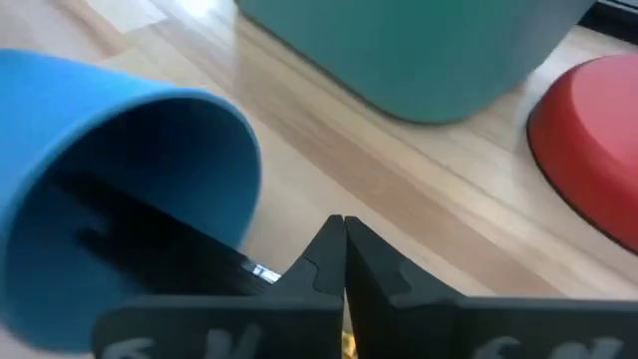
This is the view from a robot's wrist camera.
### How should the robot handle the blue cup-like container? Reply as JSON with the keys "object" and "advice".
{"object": "blue cup-like container", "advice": "Grip it gently by the rim or wall, and keep the black item inside from sliding out."}

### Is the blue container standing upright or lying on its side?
Lying on its side

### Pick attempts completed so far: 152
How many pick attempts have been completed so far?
So far, 152 pick attempts have been completed.

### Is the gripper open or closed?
Closed, with fingertips together

### The spot at (260, 271) and the spot at pixel (373, 240): distance (centimetres)? Digits only.
4.4

